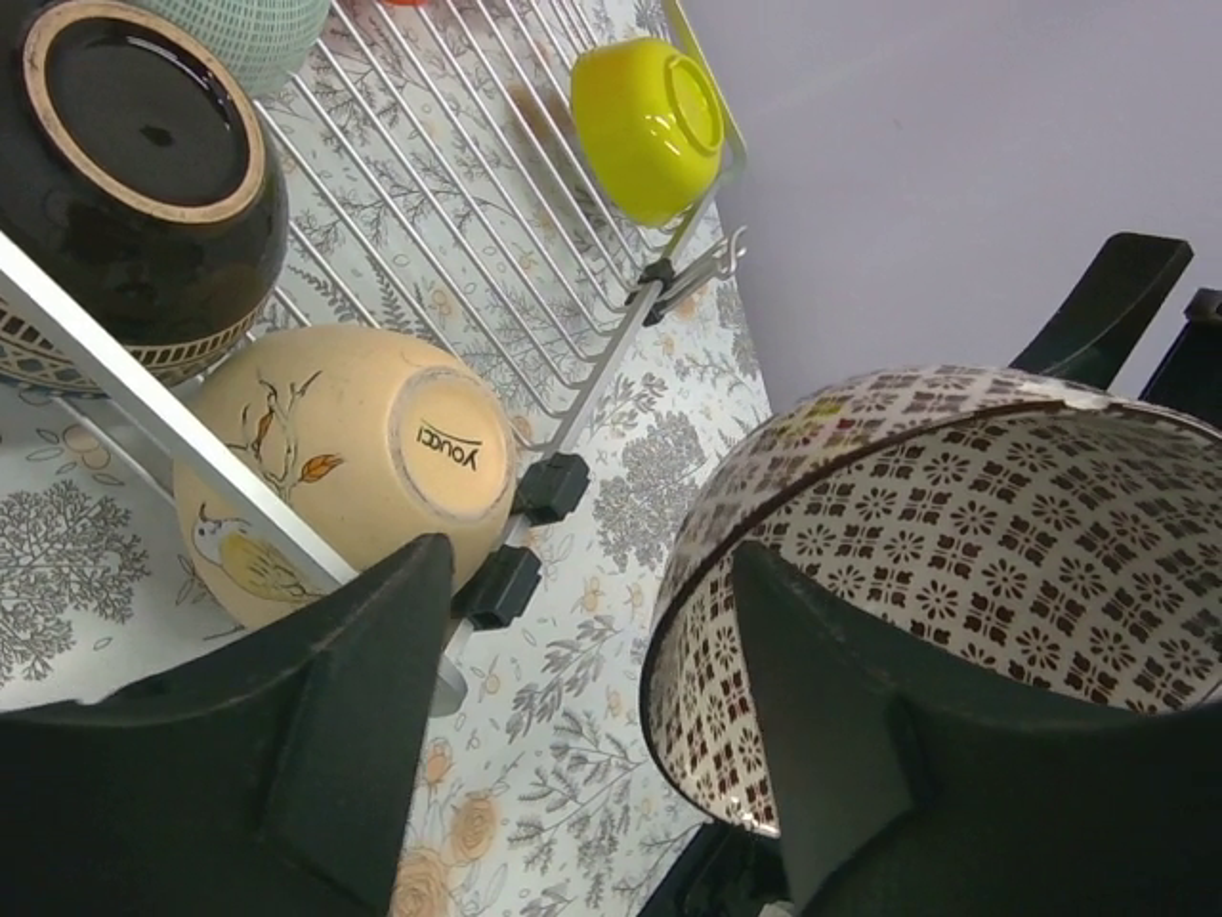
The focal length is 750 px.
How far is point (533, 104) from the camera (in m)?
0.48
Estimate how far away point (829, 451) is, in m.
0.12
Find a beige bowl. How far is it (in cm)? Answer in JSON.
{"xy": [375, 434], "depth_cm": 20.8}
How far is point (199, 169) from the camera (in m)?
0.18
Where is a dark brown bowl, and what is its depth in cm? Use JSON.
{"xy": [142, 180], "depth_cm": 17.0}
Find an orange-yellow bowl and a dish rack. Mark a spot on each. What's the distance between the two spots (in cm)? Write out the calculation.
Orange-yellow bowl: at (646, 104), depth ≈ 40.9 cm
Dish rack: at (455, 224), depth ≈ 40.0 cm
Gap in the image plane ≈ 12.4 cm
Depth gap = 40.9 - 40.0 = 0.9 cm
Total distance = √(gap in the image plane² + depth gap²) = √(12.4² + 0.9²) = 12.4 cm
